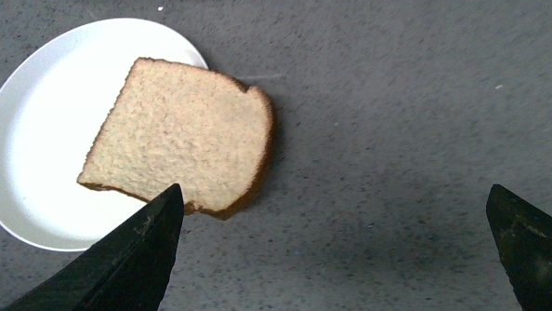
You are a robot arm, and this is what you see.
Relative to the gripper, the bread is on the left.
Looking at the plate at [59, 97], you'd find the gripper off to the right in this shot.
